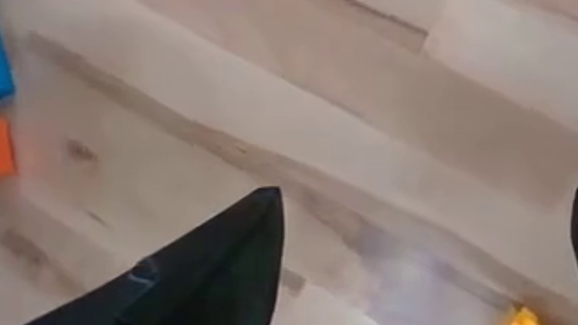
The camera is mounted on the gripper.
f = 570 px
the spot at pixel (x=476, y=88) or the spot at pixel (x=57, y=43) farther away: the spot at pixel (x=57, y=43)
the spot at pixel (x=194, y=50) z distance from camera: 13.2 in
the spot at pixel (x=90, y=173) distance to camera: 14.0 in
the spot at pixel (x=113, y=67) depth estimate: 13.9 in
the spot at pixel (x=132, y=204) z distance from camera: 13.6 in
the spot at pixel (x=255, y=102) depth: 12.6 in
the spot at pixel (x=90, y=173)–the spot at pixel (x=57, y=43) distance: 3.2 in
